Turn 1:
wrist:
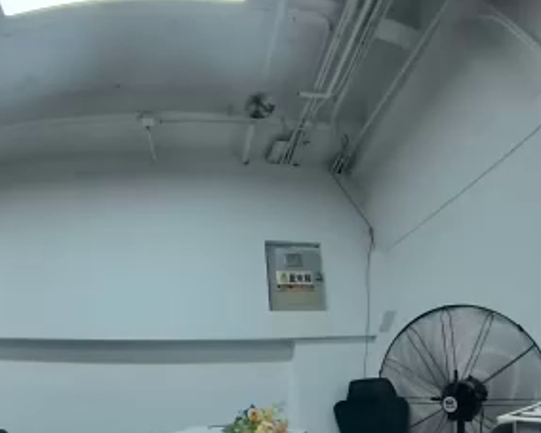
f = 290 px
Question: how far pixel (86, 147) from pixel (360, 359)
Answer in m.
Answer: About 2.87 m.

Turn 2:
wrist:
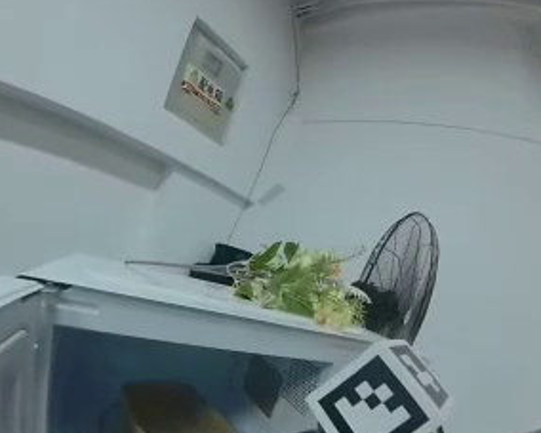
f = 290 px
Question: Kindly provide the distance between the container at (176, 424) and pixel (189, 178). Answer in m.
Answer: Approximately 1.44 m.

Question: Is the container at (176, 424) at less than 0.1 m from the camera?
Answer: no

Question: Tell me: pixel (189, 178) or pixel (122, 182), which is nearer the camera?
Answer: That's pixel (122, 182).

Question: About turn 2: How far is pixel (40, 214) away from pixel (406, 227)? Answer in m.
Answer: Somewhere around 1.62 m.

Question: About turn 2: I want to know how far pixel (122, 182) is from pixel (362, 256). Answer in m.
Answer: Around 1.34 m, point to point.

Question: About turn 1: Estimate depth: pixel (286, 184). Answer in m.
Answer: That's 2.62 m.

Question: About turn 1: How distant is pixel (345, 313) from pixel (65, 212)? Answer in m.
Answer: Just about 2.35 m.

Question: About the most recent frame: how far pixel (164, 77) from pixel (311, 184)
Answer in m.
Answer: That's roughly 1.06 m.

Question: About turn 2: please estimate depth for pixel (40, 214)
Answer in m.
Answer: Estimated at 0.99 m.

